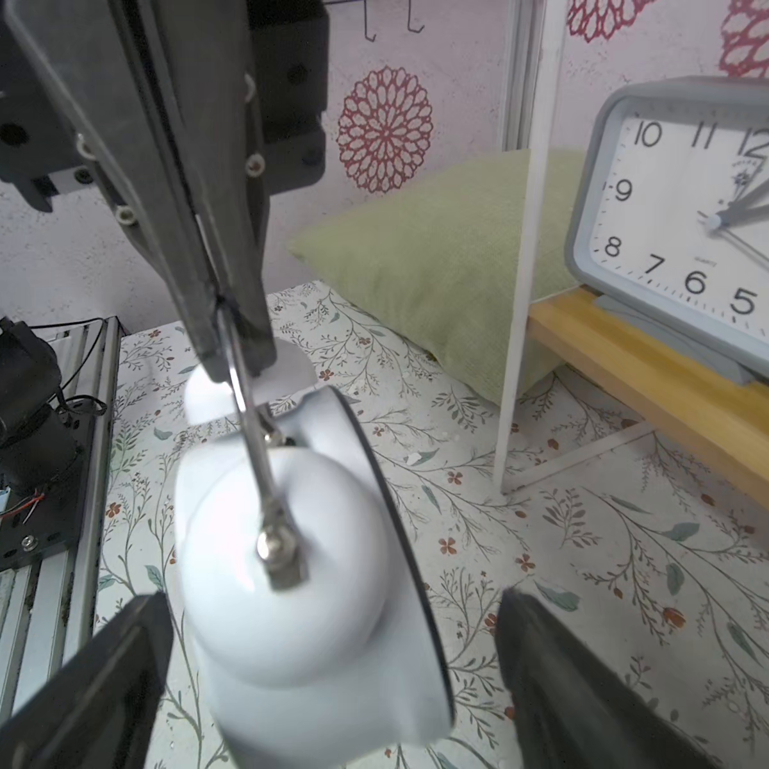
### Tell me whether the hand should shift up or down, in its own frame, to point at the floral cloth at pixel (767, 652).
down

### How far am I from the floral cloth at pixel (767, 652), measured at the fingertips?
~317 mm

